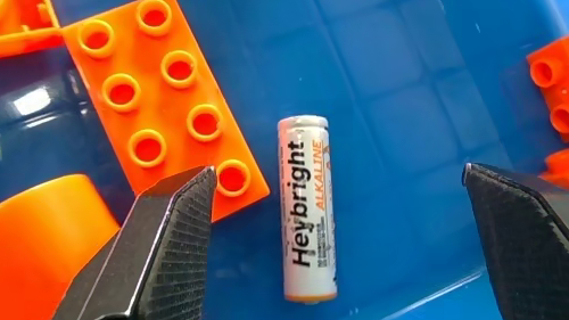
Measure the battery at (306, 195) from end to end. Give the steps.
Real size ≈ 4.9 cm
Edges: (303, 115), (311, 302)
Size in the image = √((311 − 303)² + (302 − 115)²) = 187 px
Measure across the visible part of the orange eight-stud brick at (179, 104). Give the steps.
Real size ≈ 3.0 cm
Edges: (109, 139), (218, 86)
Size in the image = √((218 − 109)² + (139 − 86)²) = 121 px
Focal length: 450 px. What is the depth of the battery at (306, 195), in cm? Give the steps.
Distance = focal length × real size / size in the image = 450 × 4.9 / 187 = 11.8 cm
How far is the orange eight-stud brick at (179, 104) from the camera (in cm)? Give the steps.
Distance = focal length × real size / size in the image = 450 × 3.0 / 121 = 11.2 cm
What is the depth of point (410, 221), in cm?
13.9
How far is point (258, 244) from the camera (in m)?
0.130
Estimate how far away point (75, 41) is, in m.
0.111
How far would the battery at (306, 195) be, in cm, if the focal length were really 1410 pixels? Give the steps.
Distance = focal length × real size / size in the image = 1410 × 4.9 / 187 = 36.9 cm
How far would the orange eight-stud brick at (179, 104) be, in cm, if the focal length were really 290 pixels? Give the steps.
Distance = focal length × real size / size in the image = 290 × 3.0 / 121 = 7.2 cm
